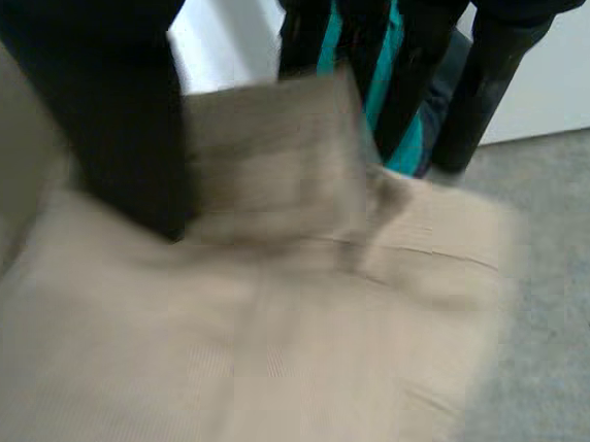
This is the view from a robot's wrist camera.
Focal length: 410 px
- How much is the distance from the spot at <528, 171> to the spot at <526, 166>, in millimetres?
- About 14 millimetres, straight-line.
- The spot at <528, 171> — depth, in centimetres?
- Roughly 77.3 centimetres.
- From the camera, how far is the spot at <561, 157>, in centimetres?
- Estimated at 76.1 centimetres.
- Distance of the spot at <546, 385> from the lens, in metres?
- Roughly 0.553 metres.
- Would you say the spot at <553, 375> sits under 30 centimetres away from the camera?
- no
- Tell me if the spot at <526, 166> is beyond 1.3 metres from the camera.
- no
